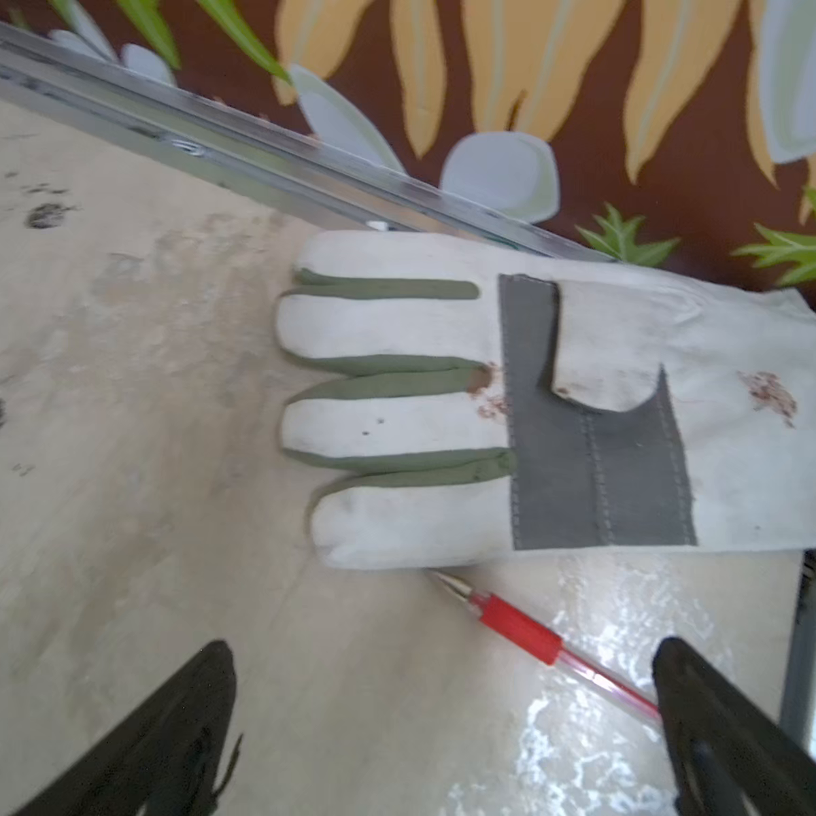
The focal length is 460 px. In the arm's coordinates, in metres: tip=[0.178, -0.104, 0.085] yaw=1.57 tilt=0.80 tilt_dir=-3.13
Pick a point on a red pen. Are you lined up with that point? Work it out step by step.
Red pen: pixel (504, 619)
Spot straight below the gripper: (443, 630)
Offset right in the picture ≈ 0.022 m
Offset up in the picture ≈ 0.004 m
Picture right, in the arm's axes = (cos(yaw), sin(yaw)) = (cos(1.57), sin(1.57)) = (0.001, 1.000)
Picture up, in the arm's axes = (-sin(yaw), cos(yaw)) = (-1.000, 0.001)
Move = offset right · picture right + offset up · picture up = 0.022 · (0.001, 1.000) + 0.004 · (-1.000, 0.001) = (-0.004, 0.022) m
Goal = tip + move = (0.178, -0.104) + (-0.004, 0.022) = (0.174, -0.082) m
Distance to move = √((-0.004)² + 0.022²) = 0.022 m
Lined up (within 0.02 m)? 0.022 ≥ 0.02, so no
